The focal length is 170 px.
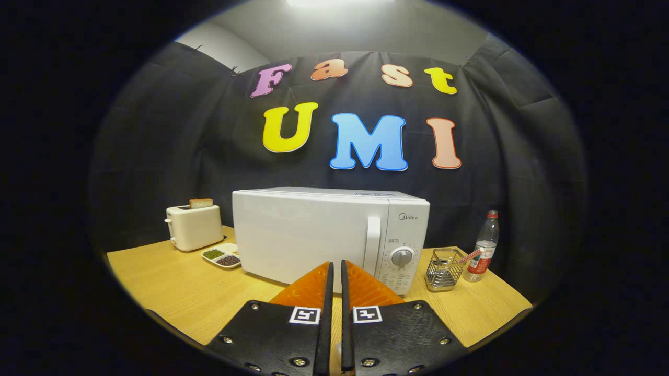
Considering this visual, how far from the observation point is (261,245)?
311 mm

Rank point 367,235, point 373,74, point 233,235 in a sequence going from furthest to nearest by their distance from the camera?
point 373,74, point 233,235, point 367,235

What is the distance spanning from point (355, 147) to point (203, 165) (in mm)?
904

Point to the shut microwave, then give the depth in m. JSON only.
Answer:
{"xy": [313, 237], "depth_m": 0.288}

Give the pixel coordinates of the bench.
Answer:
[172, 287]

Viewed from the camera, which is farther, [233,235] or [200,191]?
[200,191]

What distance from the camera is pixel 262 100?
79.4cm

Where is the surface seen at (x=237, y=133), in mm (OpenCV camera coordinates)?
(-591, -399, 794)

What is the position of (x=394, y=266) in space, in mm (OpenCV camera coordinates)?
(98, 147, 272)

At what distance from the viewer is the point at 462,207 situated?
64.2 cm

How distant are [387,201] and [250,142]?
83.2 centimetres

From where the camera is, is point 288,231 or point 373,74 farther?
point 373,74

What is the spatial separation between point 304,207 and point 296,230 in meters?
0.051

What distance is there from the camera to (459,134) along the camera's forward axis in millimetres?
656

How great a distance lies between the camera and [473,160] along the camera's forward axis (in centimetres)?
63.6

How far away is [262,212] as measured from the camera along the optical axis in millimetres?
300

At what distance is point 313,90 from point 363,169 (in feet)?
1.912

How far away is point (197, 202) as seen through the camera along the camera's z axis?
0.434 meters

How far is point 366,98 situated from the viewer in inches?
28.49
